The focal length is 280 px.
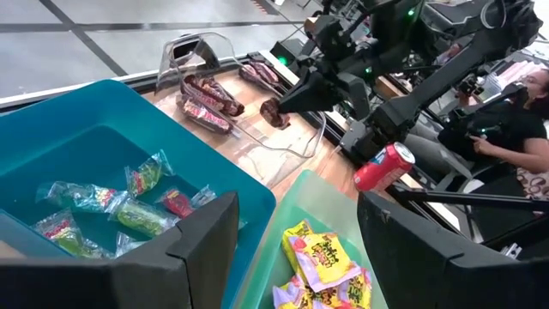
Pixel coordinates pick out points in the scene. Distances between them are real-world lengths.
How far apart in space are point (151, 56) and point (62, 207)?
205.2cm

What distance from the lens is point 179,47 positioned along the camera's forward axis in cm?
51.7

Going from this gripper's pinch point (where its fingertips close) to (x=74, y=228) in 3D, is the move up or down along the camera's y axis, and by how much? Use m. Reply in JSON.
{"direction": "down", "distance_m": 0.048}

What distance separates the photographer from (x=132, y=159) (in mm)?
351

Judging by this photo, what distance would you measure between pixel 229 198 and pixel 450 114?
2.035 metres

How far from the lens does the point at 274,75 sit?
0.675 meters

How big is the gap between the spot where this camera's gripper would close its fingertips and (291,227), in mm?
322

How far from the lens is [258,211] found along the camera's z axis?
0.361 metres

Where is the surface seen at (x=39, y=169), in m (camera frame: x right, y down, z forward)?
(-0.244, 0.013, 0.282)

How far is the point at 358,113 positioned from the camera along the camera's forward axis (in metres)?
0.341

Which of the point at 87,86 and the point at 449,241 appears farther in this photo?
the point at 87,86

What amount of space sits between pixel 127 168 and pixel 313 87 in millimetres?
257

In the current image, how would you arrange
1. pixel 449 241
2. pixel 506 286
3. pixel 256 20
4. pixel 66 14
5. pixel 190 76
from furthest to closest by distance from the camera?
pixel 256 20, pixel 66 14, pixel 190 76, pixel 449 241, pixel 506 286

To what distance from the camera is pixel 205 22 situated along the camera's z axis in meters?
2.910

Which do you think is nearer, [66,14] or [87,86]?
[87,86]

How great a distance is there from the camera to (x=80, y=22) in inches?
72.04

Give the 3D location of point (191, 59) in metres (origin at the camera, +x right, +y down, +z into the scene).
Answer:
(-0.164, -0.188, 0.538)

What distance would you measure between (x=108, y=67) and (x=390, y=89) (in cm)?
169.0

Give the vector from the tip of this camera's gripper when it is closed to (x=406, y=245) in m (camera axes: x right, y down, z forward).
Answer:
(0.025, 0.005, -0.036)

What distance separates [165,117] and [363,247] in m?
0.375

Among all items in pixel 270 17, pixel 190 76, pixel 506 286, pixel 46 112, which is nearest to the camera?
pixel 506 286

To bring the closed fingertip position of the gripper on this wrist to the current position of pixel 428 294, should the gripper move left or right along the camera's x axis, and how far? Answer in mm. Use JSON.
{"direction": "right", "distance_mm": 26}

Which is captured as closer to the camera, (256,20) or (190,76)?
(190,76)

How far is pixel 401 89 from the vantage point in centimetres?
161.9

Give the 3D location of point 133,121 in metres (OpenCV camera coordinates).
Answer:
(-0.183, -0.045, 0.355)

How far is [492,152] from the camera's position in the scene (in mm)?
1712

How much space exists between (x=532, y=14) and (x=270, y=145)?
483 mm
